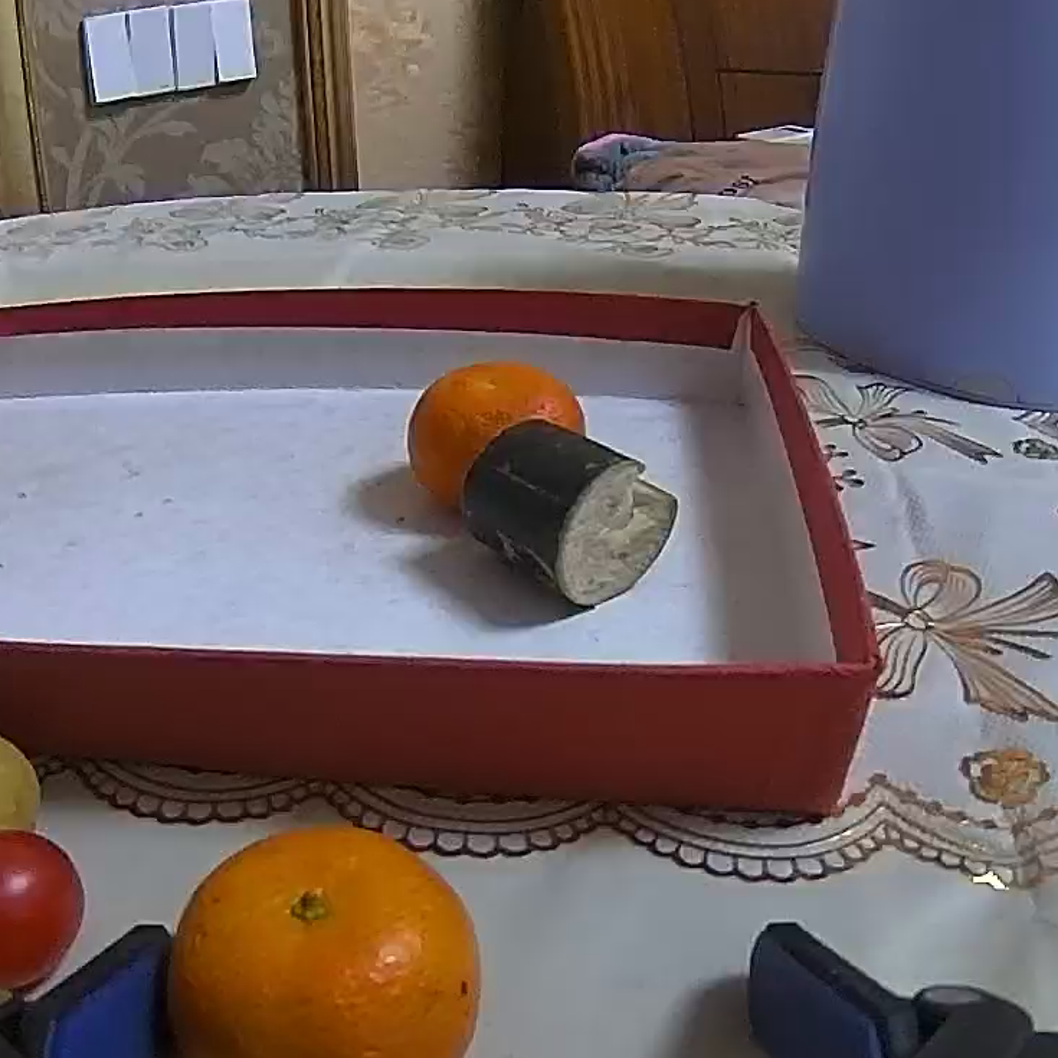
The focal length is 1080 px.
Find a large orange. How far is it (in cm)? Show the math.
Pixel: (324, 966)
Edges: (169, 979), (478, 979)
Apparent size = 478 - 169 = 309 px
Physical size ≈ 3.6 cm
Depth = focal length · physical size / apparent size = 1080 · 3.6 / 309 = 12.6 cm
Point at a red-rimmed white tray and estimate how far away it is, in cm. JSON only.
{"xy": [180, 544], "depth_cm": 26.5}
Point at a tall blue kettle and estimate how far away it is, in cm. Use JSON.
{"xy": [996, 226], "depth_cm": 31.6}
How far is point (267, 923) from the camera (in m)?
0.118
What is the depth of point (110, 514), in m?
0.280
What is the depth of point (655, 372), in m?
0.321
